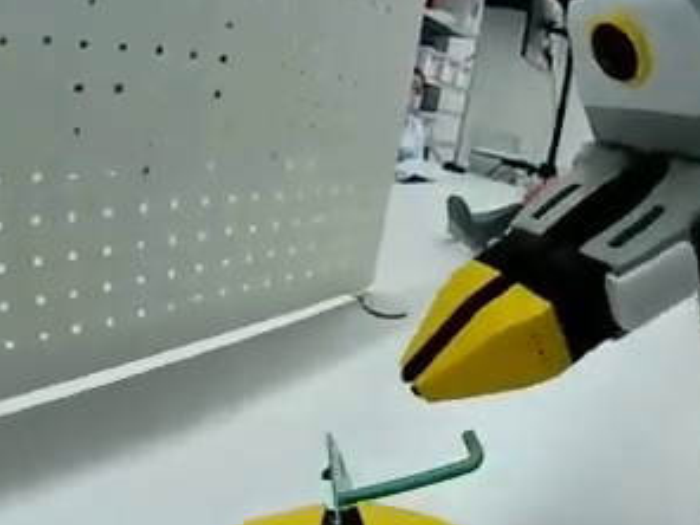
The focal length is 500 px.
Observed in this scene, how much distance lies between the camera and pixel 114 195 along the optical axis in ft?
0.95

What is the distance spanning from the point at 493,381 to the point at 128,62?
0.867 ft

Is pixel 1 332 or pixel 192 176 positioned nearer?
pixel 1 332

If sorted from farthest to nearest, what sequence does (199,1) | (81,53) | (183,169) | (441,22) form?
(441,22)
(183,169)
(199,1)
(81,53)

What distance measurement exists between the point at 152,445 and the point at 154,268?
124 mm

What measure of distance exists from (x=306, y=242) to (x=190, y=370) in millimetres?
161

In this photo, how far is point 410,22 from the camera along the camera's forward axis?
0.46 metres

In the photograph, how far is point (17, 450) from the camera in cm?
23.7

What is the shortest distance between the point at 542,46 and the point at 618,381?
1798 millimetres

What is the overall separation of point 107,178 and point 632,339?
2.045 feet

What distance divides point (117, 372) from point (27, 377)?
79 millimetres

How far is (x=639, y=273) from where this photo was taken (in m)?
0.13

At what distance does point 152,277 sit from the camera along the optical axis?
0.33 m

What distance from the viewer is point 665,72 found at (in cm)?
13.3

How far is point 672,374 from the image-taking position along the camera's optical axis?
1.615 feet

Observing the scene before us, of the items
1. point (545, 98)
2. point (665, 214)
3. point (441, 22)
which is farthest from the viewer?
point (545, 98)

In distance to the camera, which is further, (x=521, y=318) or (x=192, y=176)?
(x=192, y=176)

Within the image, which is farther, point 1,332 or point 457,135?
point 457,135

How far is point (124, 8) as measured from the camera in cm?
24.6

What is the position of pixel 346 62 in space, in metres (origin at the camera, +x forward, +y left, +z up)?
(0.415, 0.002, 0.175)

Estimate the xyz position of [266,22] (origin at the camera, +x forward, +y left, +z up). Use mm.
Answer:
(333, 60, 176)

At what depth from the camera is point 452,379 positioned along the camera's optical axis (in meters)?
0.15

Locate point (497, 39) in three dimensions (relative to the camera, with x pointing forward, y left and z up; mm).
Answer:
(5110, -1694, 2537)
